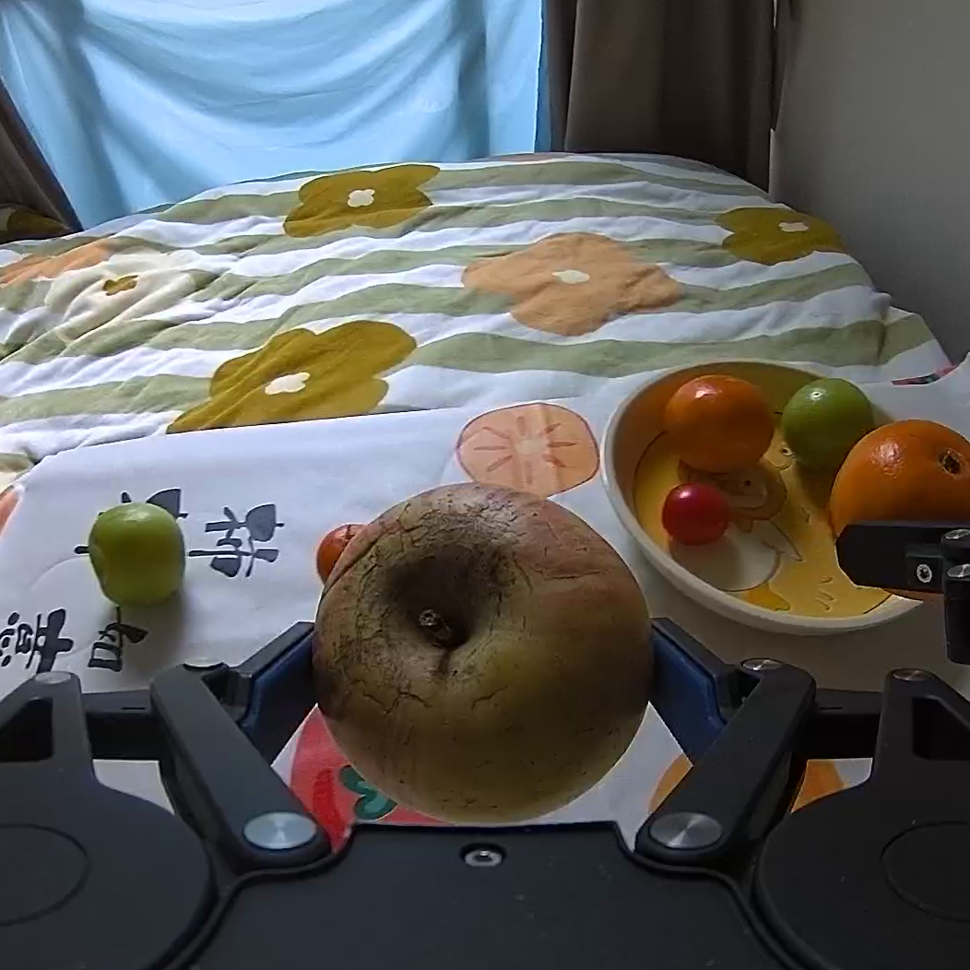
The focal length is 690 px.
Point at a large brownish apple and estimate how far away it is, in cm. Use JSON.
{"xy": [482, 659], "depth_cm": 11.5}
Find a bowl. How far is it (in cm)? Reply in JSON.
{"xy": [621, 484], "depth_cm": 33.9}
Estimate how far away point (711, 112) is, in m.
1.35
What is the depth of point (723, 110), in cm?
133.8
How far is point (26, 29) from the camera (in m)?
1.08
